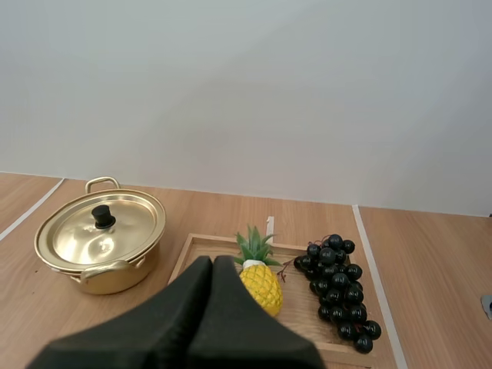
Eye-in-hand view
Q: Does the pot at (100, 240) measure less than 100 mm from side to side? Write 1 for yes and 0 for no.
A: 0
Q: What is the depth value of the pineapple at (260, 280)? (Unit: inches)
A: 14.1 in
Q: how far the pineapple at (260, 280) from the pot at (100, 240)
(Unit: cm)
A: 21.8 cm
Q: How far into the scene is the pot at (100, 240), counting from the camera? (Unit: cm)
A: 39.3 cm
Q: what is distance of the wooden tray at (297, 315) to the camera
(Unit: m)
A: 0.385 m
